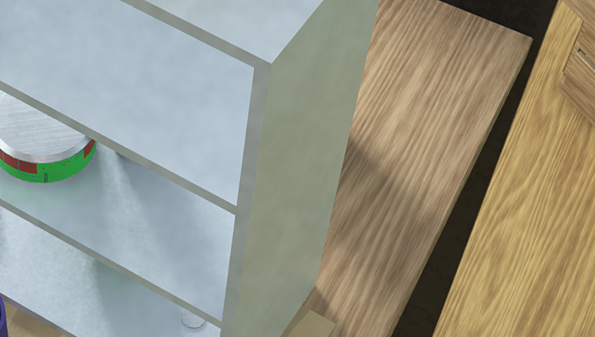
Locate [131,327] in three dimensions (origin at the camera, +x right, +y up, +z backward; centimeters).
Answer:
(-14.5, -13.9, -117.2)

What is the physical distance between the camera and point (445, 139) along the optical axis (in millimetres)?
1357

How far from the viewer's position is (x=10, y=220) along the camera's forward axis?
1226 millimetres

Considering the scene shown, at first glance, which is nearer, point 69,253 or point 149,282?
point 149,282

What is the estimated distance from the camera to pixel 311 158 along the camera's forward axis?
980 millimetres

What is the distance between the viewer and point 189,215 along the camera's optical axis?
106.9 cm

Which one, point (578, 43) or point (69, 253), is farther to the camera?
point (578, 43)

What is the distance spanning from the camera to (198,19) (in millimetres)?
790

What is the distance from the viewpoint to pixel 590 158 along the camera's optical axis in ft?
7.678

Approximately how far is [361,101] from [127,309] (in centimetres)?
34.9

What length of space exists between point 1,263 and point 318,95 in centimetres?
42.1

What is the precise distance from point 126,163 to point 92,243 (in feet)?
0.273

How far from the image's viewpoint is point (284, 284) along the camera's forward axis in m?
1.105

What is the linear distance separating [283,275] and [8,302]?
266 millimetres

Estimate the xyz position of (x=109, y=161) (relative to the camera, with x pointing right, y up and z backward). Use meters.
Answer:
(-0.153, 0.006, -1.093)

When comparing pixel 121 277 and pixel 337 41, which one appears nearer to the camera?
pixel 337 41

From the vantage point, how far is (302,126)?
0.911 meters
